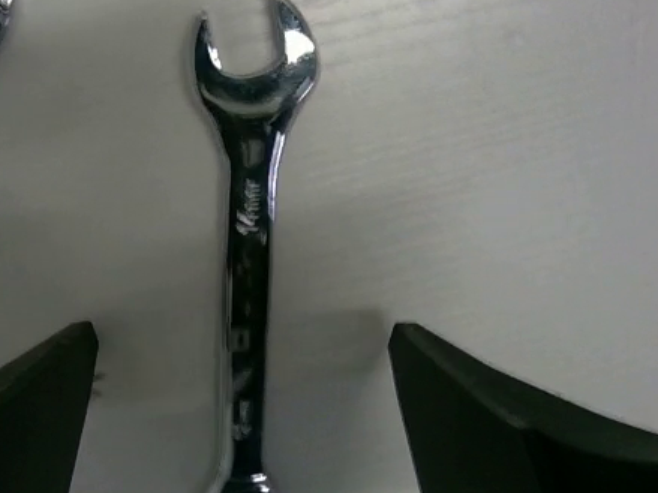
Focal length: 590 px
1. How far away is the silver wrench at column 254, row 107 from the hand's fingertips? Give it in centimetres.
5.6
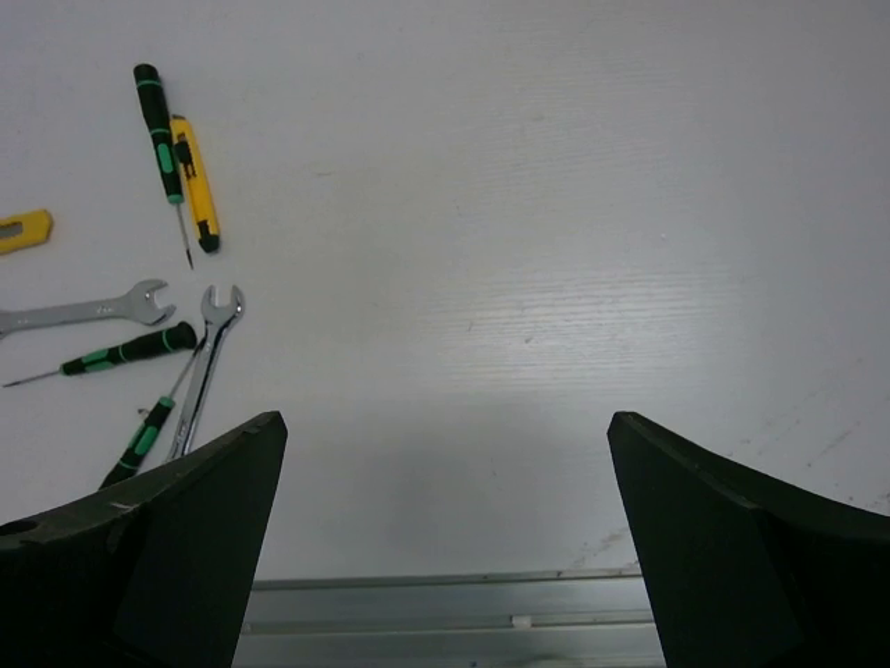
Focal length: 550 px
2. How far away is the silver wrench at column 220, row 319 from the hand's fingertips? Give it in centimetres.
27.8
